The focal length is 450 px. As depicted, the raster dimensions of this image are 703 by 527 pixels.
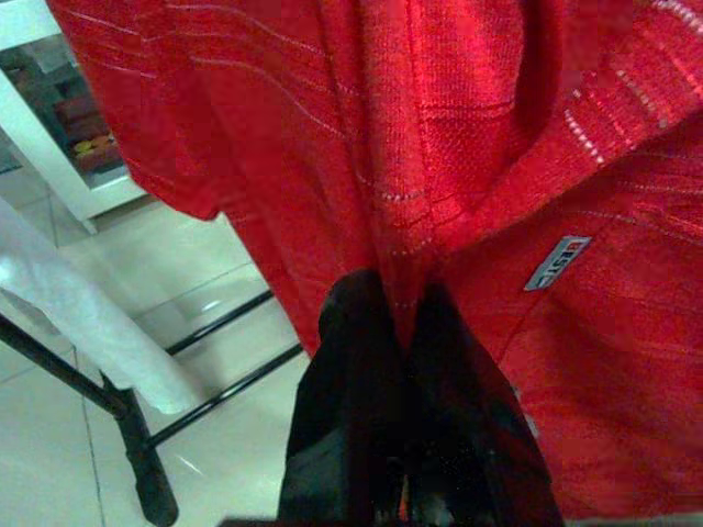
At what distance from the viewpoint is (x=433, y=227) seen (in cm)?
7.0

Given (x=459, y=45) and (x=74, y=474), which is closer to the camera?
(x=459, y=45)

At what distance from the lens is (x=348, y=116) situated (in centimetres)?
6.9

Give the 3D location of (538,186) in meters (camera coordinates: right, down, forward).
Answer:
(0.031, -0.013, 0.074)

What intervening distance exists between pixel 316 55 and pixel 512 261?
68mm

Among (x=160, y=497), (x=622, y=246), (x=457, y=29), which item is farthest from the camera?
(x=160, y=497)

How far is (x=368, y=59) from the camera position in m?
0.064

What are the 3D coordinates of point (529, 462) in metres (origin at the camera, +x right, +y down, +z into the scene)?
(0.023, 0.026, 0.059)

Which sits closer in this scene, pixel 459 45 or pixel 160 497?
pixel 459 45

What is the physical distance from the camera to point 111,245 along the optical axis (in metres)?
0.955

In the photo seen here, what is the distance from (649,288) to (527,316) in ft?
0.106

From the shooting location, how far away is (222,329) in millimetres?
794

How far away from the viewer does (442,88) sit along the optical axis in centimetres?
6.8

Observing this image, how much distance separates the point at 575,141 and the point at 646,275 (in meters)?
0.061

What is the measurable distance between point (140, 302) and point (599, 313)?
34.98 inches

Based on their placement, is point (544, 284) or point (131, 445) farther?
point (131, 445)

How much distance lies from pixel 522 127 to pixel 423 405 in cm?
4.9

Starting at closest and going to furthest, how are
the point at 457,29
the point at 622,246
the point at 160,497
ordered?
the point at 457,29
the point at 622,246
the point at 160,497

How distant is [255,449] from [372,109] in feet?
2.255

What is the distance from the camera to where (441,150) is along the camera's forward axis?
7.1cm

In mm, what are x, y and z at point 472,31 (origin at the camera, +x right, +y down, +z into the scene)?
(18, -36, 67)

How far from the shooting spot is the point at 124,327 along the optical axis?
571 millimetres

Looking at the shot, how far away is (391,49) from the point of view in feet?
0.206
